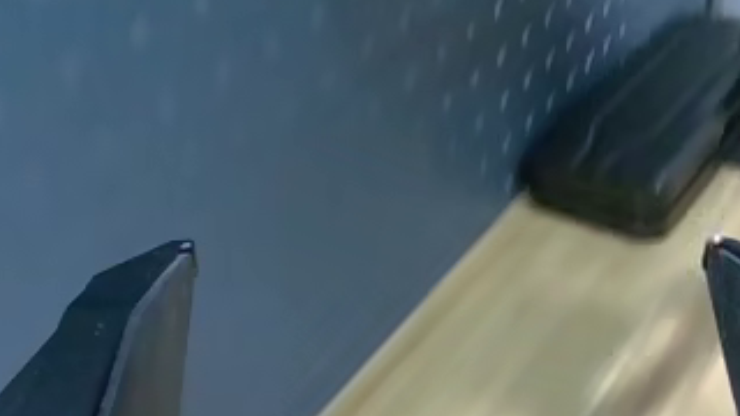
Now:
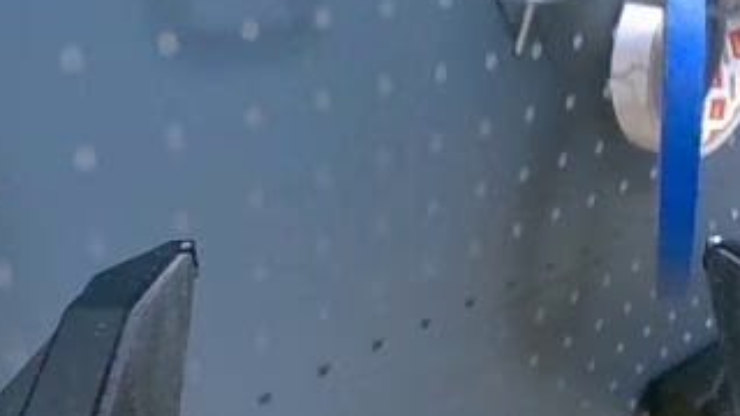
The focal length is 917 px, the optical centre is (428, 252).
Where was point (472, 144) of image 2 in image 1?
out of view
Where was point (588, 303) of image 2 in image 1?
[428, 81]
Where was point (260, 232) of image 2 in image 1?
out of view
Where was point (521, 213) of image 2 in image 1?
out of view
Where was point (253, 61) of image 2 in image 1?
out of view
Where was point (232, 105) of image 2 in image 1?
out of view
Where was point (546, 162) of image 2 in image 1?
out of view
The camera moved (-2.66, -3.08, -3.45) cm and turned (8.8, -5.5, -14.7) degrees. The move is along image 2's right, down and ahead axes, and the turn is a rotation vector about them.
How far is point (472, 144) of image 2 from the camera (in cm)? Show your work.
In image 1: out of view, so can't triangulate
Depth: about 33.0 cm
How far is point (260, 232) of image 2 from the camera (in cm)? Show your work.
In image 1: out of view, so can't triangulate
Depth: about 27.4 cm
